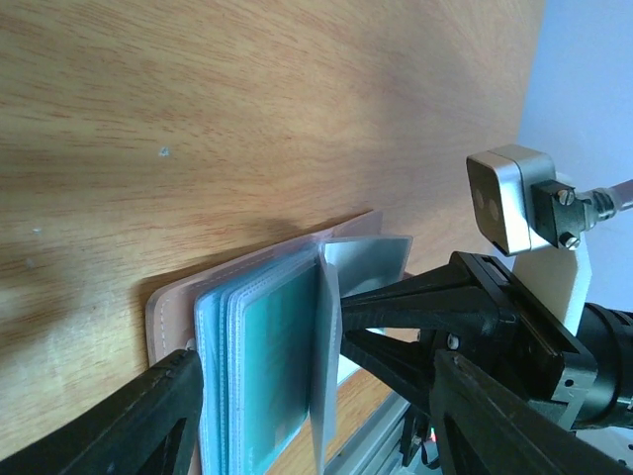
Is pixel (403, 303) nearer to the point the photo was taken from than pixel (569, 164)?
Yep.
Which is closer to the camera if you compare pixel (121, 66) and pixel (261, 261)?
pixel (121, 66)
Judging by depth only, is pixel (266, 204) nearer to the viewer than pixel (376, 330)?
Yep.
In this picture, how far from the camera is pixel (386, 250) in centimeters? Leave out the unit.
20.7
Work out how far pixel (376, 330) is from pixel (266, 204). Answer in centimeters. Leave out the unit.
11.1
